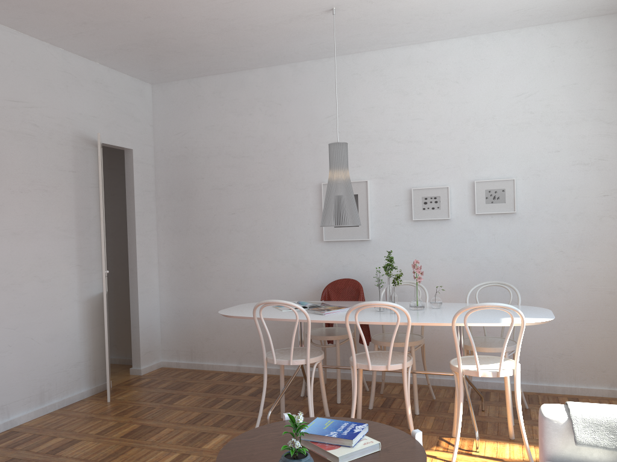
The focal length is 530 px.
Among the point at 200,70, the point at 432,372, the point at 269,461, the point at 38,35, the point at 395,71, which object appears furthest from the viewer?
the point at 200,70

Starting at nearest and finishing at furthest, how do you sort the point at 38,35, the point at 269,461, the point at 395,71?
the point at 269,461 < the point at 38,35 < the point at 395,71

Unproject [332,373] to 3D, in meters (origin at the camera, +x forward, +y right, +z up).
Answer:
(4.85, 0.22, -1.21)

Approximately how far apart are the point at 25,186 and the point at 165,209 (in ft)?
5.25

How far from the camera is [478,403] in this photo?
13.2 ft

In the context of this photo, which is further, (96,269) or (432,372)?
(96,269)

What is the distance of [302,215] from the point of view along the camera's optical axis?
4939 millimetres

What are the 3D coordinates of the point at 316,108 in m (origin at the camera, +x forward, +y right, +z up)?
(4.87, 0.07, 1.20)

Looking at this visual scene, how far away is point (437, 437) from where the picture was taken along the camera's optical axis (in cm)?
340

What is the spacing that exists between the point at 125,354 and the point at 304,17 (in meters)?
3.86

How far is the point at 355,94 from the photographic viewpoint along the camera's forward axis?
473cm

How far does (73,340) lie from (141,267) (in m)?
1.05

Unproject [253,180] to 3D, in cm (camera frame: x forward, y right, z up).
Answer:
(511, -53, 57)

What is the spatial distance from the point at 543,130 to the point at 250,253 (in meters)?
2.77

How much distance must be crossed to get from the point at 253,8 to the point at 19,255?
247cm

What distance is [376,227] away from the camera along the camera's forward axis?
4694 mm

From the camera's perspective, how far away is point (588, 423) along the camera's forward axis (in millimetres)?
1990

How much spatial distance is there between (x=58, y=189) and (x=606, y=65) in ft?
14.4

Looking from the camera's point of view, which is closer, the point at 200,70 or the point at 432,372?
the point at 432,372

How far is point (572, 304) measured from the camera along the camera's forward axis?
4.17 m

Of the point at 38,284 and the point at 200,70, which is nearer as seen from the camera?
the point at 38,284

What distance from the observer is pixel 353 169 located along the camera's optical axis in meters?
4.75

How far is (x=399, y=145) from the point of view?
4608 millimetres
